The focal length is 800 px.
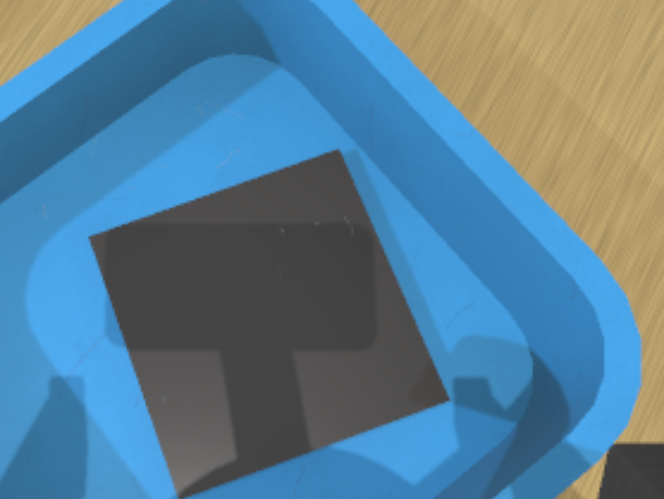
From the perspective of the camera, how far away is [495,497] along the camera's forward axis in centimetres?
14.2

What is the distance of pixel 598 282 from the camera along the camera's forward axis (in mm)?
156

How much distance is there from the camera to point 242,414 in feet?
0.546

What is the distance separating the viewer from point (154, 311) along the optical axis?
0.555 ft

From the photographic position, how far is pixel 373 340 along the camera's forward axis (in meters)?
0.175

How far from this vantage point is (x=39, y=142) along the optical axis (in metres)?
0.165

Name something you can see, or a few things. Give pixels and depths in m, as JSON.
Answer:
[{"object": "tray", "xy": [29, 361], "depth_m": 0.166}, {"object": "tile", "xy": [263, 323], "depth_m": 0.172}]

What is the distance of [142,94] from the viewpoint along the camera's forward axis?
18.3 cm

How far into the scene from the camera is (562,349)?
0.554 ft
